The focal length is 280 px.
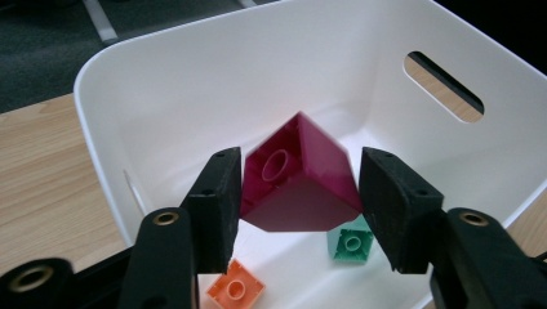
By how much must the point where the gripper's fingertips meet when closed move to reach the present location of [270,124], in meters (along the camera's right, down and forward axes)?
(-0.013, -0.040, 0.181)

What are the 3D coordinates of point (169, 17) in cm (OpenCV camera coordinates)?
(-54.9, -72.6, 146.6)

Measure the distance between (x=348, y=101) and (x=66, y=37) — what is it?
149.3cm

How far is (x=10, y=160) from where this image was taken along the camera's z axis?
0.261 meters

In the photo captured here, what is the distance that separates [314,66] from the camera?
0.265m

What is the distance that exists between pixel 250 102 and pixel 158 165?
0.096 meters

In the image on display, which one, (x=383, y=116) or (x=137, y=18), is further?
(x=137, y=18)

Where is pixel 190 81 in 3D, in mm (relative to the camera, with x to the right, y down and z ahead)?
(-59, -51, 196)

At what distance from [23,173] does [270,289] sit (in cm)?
24.7

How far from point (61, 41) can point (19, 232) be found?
1406mm

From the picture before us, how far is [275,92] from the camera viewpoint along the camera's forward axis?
0.856ft

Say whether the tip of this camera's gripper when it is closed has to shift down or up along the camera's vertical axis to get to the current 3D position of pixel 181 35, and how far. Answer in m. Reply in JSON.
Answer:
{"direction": "up", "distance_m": 0.079}

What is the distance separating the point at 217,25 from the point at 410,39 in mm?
173

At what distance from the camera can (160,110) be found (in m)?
0.198

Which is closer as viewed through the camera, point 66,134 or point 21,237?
point 21,237

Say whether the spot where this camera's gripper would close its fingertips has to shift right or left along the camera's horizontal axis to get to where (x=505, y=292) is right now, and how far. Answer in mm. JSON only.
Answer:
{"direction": "right", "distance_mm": 29}

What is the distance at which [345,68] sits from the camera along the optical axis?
28.8 cm

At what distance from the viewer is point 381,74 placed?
0.940ft

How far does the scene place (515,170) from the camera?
19.6cm

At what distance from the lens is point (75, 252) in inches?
8.92

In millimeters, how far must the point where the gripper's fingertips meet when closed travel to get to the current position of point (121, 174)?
88

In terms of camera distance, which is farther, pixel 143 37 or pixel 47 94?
pixel 47 94

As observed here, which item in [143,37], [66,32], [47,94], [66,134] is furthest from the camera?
[66,32]

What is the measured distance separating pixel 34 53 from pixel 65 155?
1.327 metres

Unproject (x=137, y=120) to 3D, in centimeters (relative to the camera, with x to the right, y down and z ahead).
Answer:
(-9.1, -2.3, 18.6)

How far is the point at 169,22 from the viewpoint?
1444mm

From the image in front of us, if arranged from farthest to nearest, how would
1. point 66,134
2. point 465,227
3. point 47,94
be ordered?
point 47,94
point 66,134
point 465,227
